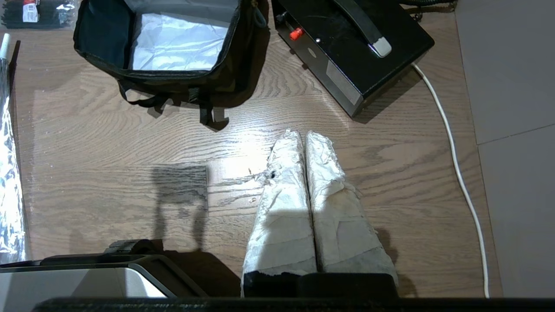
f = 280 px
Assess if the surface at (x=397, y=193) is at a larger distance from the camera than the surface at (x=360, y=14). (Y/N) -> Y
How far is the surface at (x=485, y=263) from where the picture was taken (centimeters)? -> 57.6 cm, roughly.
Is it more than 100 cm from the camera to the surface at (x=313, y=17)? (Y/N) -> N
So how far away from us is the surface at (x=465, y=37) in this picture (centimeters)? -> Around 60.8 cm.
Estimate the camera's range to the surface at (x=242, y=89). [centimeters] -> 65.0 cm or so.
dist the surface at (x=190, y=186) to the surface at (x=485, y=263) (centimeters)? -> Looks like 65.2 cm.
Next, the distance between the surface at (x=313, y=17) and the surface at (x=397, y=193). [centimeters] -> I get 39.6 cm.
